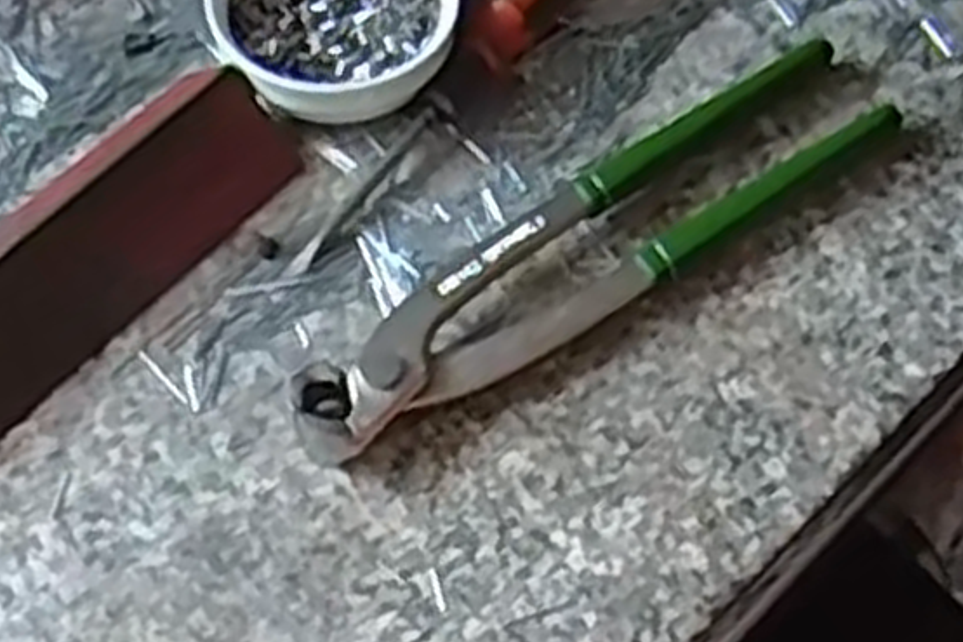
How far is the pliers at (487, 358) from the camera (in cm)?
39.1
